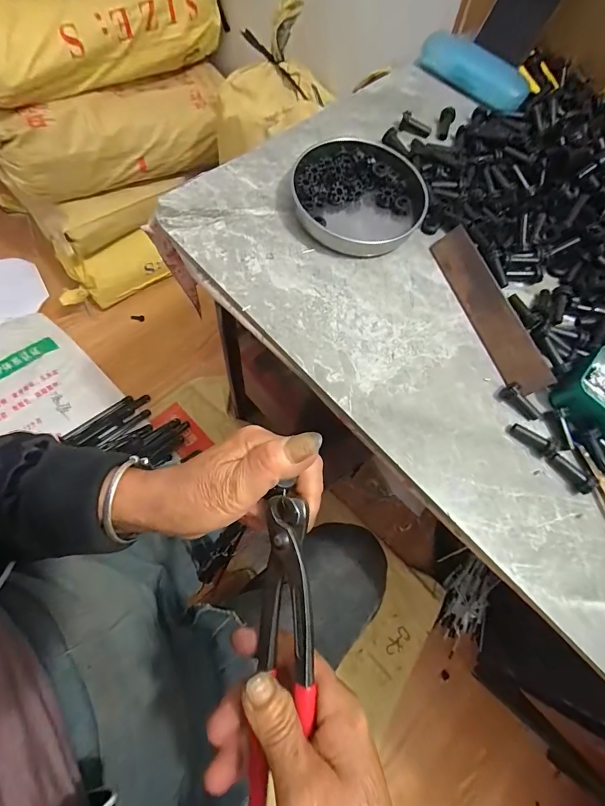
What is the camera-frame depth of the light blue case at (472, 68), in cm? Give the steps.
Edges: (424, 42), (523, 103)
Actual size across the view ≈ 15.2 cm
Size in the image = √((523 - 424)² + (103 - 42)²) = 116 px
Focal length ≈ 380 px
Distance = focal length × actual size / size in the image = 380 × 15.2 / 116 = 49.8 cm
